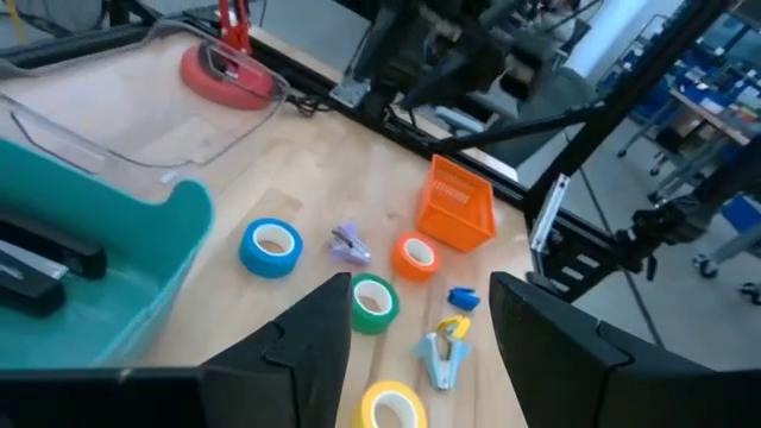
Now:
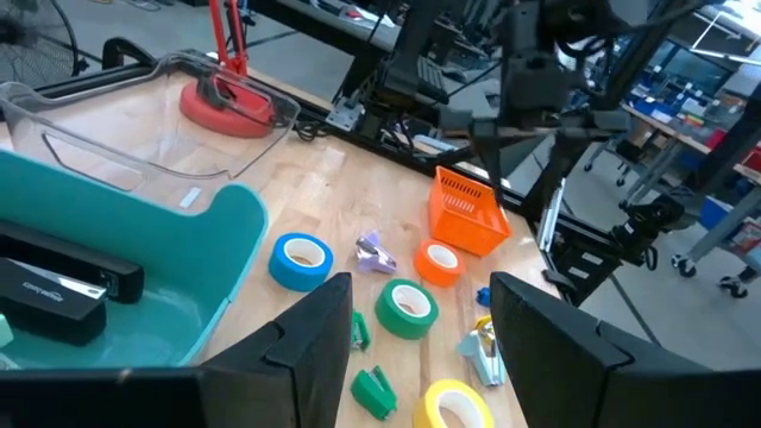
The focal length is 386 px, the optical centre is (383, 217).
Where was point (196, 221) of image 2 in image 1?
[156, 210]
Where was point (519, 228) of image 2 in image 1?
[514, 224]
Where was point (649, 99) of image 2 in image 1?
[702, 85]
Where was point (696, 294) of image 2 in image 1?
[713, 297]
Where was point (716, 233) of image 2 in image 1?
[747, 236]
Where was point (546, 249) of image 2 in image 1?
[538, 248]
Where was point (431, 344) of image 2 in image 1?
[386, 342]
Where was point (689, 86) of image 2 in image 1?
[751, 73]
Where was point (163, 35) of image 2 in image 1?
out of view
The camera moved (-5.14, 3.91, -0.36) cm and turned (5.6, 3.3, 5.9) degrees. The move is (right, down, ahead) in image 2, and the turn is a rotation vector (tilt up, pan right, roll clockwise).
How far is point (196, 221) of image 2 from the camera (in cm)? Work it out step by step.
In image 1: (156, 210)
Lens distortion: small
With the camera's turn undone = (156, 210) rotated by (-5.6, -3.3, -5.9) degrees = (126, 274)
Parallax in x = 126 − 196 = -70 px
Pixels from centre = 126 − 383 = -257 px
Depth = (focal length × move right − pixels from centre × move ahead) / parallax = (386 × (-5.14) − (-257) × (-0.36)) / (-70) = (-1984.04 − 92.52) / (-70) = -2076.56 / (-70) = 29.7 cm
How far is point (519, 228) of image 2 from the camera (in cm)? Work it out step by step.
In image 1: (514, 224)
Lens distortion: small
With the camera's turn undone = (514, 224) rotated by (-5.6, -3.3, -5.9) degrees = (492, 249)
Parallax in x = 492 − 519 = -27 px
Pixels from centre = 492 − 383 = 109 px
Depth = (focal length × move right − pixels from centre × move ahead) / parallax = (386 × (-5.14) − 109 × (-0.36)) / (-27) = (-1984.04 − (-39.24)) / (-27) = -1944.8 / (-27) = 72.0 cm
